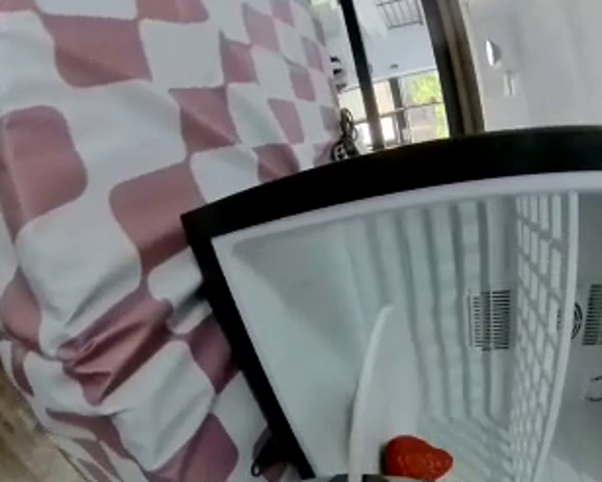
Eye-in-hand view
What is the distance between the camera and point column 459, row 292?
That's 334 mm.
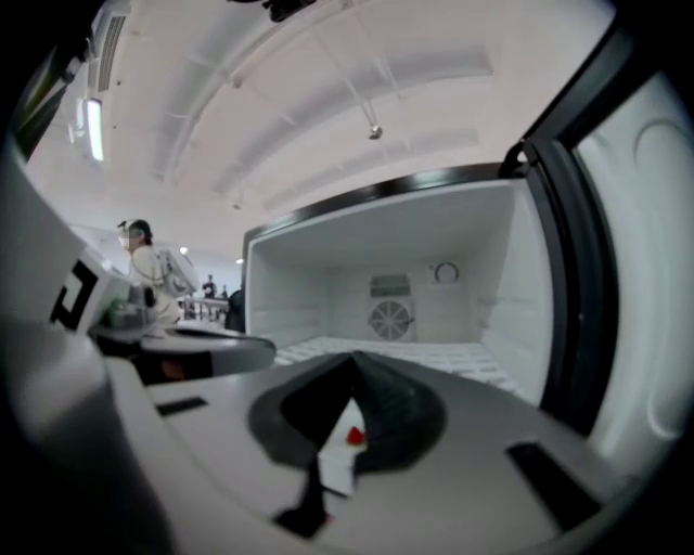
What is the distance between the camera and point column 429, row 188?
That's 142 mm.
